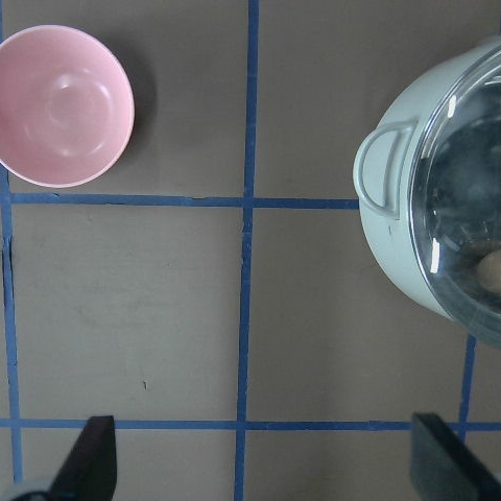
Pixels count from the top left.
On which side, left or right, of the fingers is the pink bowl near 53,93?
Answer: left
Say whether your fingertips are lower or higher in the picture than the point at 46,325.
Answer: lower
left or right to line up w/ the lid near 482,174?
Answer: right
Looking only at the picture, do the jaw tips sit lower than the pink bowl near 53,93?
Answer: yes
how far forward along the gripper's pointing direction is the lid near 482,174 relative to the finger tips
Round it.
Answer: roughly 30 cm
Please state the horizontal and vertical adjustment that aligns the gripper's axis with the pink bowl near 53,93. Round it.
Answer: 17 cm left; 17 cm up
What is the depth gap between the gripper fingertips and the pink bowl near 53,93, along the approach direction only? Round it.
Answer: roughly 31 cm
